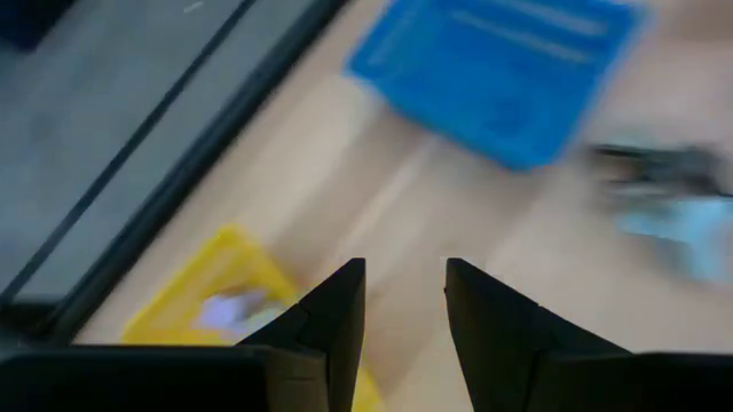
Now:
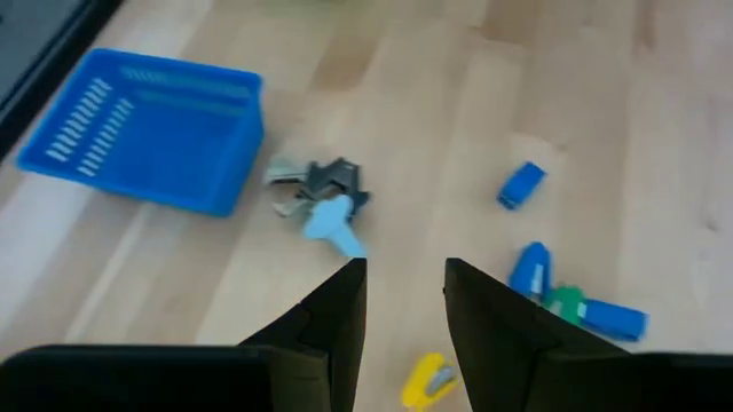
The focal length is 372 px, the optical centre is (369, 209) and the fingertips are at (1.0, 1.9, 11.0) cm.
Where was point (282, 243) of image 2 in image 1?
[587, 223]
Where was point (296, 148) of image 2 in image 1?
[639, 114]
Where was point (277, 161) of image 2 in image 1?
[617, 129]
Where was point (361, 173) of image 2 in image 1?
[721, 169]
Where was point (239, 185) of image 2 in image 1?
[565, 146]
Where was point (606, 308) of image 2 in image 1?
out of view
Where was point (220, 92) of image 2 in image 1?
[568, 24]
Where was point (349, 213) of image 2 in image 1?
[720, 220]
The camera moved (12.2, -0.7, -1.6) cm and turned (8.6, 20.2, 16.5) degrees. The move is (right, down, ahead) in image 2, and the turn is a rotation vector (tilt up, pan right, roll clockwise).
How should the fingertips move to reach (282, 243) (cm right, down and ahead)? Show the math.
Match in image 1: (587, 223)
Lens distortion: small
Corrected for the turn = (587, 223) rotated by (-8.6, -20.2, -16.5) degrees = (441, 236)
Shift in x = 441 − 282 = 159 px
Pixels from centre = 441 − 369 = 72 px
Depth = (focal length × move right − pixels from centre × move ahead) ÷ shift = (372 × 12.2 − 72 × (-1.6)) ÷ 159 = (4538.4 − (-115.2)) ÷ 159 = 4653.6 ÷ 159 = 29.3 cm
Right of the camera = (x − centre x) × depth ÷ focal length = (282 − 369) × 29.3 ÷ 372 = -6.9 cm
Down from the camera = (y − centre y) × depth ÷ focal length = (243 − 209) × 29.3 ÷ 372 = 2.7 cm
Offset = (right, down, depth) − fingertips = (-6.9, 2.7, 29.3) − (1.0, 1.9, 11.0) = (-7.9, 0.8, 18.3) cm
Between the fingers? no
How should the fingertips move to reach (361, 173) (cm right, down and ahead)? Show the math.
Match in image 1: (721, 169)
Lens distortion: small
Corrected for the turn = (721, 169) rotated by (-8.6, -20.2, -16.5) degrees = (514, 167)
Shift in x = 514 − 361 = 153 px
Pixels from centre = 514 − 369 = 145 px
Depth = (focal length × move right − pixels from centre × move ahead) ÷ shift = (372 × 12.2 − 145 × (-1.6)) ÷ 153 = (4538.4 − (-232)) ÷ 153 = 4770.4 ÷ 153 = 31.2 cm
Right of the camera = (x − centre x) × depth ÷ focal length = (361 − 369) × 31.2 ÷ 372 = -0.7 cm
Down from the camera = (y − centre y) × depth ÷ focal length = (173 − 209) × 31.2 ÷ 372 = -3.0 cm
Offset = (right, down, depth) − fingertips = (-0.7, -3.0, 31.2) − (1.0, 1.9, 11.0) = (-1.7, -4.9, 20.2) cm
Between the fingers? no
